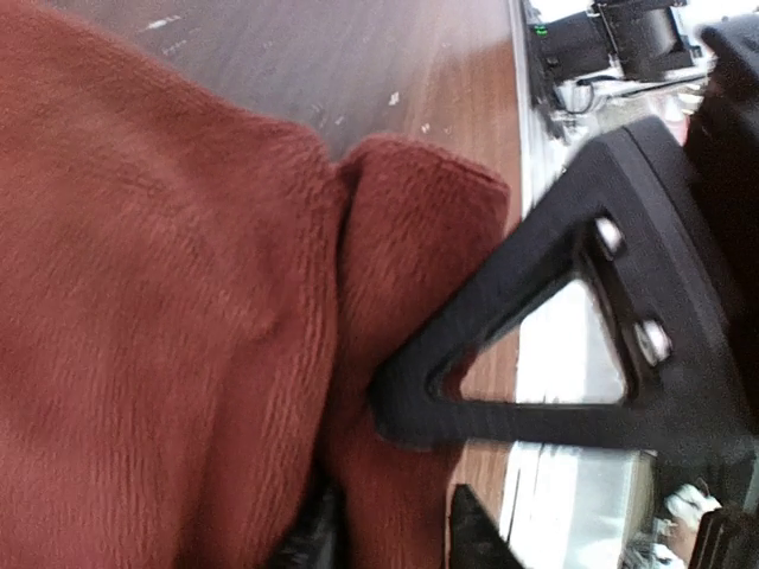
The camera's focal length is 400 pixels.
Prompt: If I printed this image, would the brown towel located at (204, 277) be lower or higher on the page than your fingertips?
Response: In the image, the brown towel located at (204, 277) appears higher than the fingertips.

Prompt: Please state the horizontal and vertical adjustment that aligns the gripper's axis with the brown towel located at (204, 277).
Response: The sideways and vertical offset from the gripper's axis to the brown towel located at (204, 277) is 38 mm to the left and 59 mm up.

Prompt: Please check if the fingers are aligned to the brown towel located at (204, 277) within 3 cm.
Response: No

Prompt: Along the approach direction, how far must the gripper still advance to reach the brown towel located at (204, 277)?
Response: The brown towel located at (204, 277) is 6 mm ahead.

